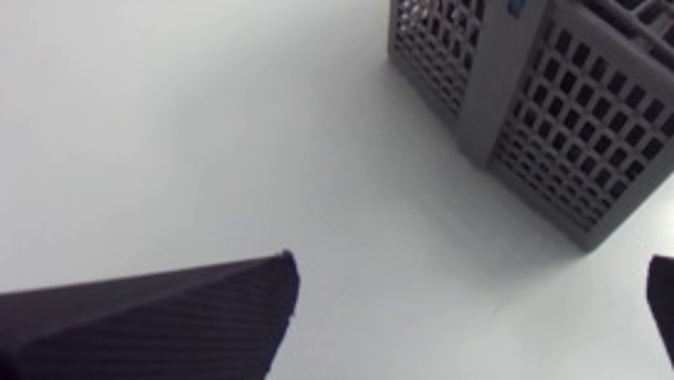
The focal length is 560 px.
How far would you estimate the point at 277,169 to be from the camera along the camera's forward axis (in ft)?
0.842

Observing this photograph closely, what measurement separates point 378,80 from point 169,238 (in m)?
0.127

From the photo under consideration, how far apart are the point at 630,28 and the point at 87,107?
258 millimetres

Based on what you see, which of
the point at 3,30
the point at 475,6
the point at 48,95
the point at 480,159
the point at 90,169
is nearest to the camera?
the point at 475,6

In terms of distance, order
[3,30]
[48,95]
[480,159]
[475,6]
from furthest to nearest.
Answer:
1. [3,30]
2. [48,95]
3. [480,159]
4. [475,6]

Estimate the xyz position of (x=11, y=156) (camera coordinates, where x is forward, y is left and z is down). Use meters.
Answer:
(0.266, 0.178, -0.012)

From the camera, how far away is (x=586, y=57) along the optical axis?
159mm

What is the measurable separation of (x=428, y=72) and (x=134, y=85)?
15.4 cm

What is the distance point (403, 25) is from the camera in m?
0.244

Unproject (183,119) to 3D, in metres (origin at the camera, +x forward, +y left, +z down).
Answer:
(0.271, 0.077, -0.033)

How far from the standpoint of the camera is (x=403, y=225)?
242mm

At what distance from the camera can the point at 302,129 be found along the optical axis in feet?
0.869

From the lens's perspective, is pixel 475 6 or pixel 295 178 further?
pixel 295 178

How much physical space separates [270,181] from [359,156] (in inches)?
1.67

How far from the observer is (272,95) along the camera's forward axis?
0.274 meters

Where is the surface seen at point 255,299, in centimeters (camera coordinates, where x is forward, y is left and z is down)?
(9.8, 1.5, 1.9)

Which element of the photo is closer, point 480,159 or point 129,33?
point 480,159

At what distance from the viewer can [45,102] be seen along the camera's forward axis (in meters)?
0.279

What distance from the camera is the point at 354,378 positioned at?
21.5cm

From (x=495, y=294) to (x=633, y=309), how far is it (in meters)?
0.063

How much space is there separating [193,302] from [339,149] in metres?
0.185

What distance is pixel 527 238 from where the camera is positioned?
0.236 m

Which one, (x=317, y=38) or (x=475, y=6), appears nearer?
(x=475, y=6)
